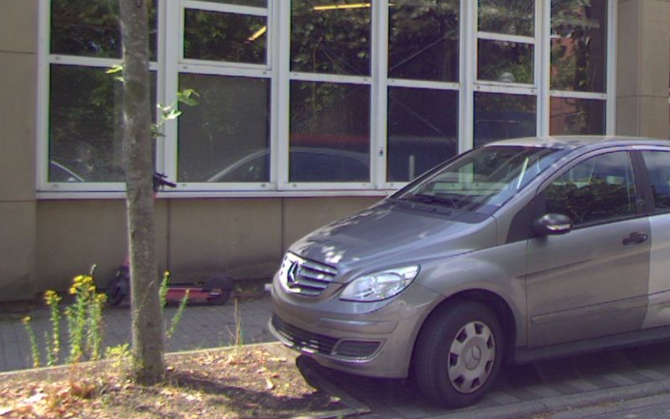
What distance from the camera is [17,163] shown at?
756cm

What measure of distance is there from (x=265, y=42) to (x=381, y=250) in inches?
176

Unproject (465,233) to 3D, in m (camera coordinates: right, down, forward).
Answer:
(0.81, 0.14, 4.99)

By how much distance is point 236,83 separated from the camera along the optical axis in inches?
348

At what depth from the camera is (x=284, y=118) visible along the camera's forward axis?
358 inches

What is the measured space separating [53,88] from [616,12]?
6.97 metres

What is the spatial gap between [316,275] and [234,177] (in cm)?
412

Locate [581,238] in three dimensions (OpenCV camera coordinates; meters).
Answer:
(1.62, 0.18, 5.22)

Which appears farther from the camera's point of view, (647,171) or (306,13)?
(306,13)

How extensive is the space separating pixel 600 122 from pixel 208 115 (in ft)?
17.3

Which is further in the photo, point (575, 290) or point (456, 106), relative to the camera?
point (456, 106)

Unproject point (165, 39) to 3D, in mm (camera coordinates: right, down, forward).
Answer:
(-1655, -1636, 8411)

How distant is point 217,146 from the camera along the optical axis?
8877mm

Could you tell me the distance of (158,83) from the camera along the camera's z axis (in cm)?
842

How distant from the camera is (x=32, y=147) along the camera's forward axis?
8.06m

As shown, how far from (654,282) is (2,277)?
215 inches

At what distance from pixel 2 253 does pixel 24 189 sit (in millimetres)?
544

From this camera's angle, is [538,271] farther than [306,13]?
No

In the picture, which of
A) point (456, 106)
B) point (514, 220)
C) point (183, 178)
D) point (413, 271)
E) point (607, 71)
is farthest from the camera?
point (607, 71)

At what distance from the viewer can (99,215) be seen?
26.9ft

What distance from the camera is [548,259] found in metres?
5.11

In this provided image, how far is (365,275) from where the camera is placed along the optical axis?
5.00 meters

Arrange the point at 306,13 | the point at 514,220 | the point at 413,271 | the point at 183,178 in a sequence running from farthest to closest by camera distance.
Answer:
the point at 306,13, the point at 183,178, the point at 514,220, the point at 413,271
